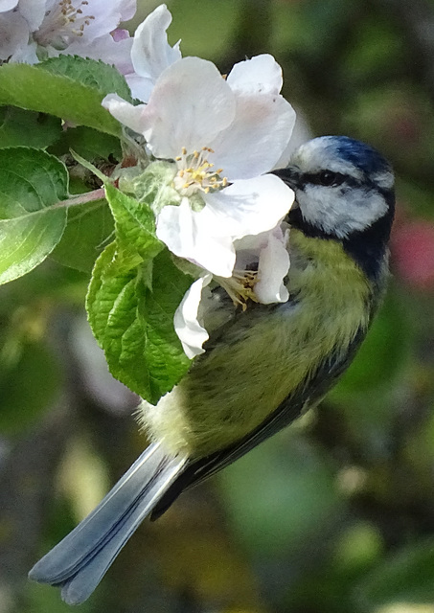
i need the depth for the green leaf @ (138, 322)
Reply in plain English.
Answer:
The camera sees the green leaf @ (138, 322) at a depth of 22.2 cm.
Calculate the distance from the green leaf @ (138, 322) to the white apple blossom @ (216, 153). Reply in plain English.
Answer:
In the real scene, the green leaf @ (138, 322) and the white apple blossom @ (216, 153) are separated by 3.4 cm, point to point.
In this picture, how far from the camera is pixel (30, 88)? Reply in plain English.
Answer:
The camera sees pixel (30, 88) at a depth of 22.0 cm.
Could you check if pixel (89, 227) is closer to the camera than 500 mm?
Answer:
yes
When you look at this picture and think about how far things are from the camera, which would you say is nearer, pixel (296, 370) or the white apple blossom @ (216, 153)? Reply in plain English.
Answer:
In the depth comparison of pixel (296, 370) and the white apple blossom @ (216, 153), the closer one is the white apple blossom @ (216, 153).
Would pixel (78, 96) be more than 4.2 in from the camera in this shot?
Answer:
yes
